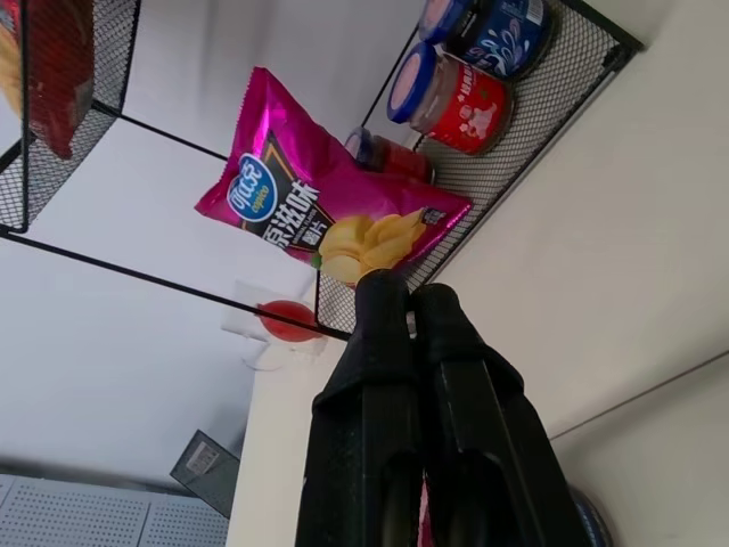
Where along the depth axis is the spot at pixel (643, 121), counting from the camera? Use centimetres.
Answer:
It's 22.7 centimetres away.
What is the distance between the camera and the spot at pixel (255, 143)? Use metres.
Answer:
Roughly 0.335 metres.
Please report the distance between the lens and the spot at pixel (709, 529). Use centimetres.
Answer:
The depth is 14.8 centimetres.
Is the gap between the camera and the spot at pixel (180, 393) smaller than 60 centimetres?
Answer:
no
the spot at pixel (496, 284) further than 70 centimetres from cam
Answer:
no
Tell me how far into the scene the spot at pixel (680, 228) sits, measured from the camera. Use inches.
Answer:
Somewhere near 7.5 inches.
